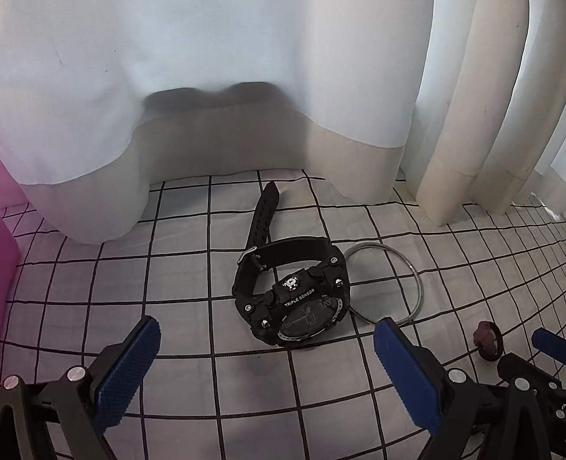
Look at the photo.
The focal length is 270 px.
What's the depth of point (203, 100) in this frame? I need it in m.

0.205 metres

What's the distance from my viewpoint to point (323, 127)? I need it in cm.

20.4 centimetres

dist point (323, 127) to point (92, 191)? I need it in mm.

186 millimetres

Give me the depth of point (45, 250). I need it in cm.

17.4 centimetres

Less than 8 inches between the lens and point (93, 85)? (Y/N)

Y

